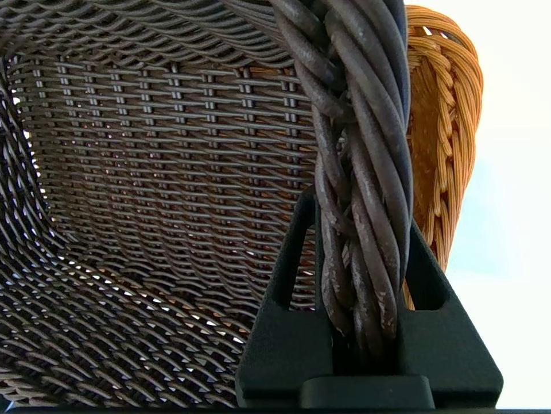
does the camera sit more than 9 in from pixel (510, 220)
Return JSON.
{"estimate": true}
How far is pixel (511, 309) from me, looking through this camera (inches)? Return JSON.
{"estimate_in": 15.3}
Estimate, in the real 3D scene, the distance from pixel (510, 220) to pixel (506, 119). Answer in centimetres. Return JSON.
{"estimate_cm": 10.3}
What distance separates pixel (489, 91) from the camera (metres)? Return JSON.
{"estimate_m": 0.333}
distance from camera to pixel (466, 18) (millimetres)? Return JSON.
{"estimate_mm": 325}
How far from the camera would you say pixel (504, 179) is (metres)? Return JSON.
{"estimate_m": 0.351}
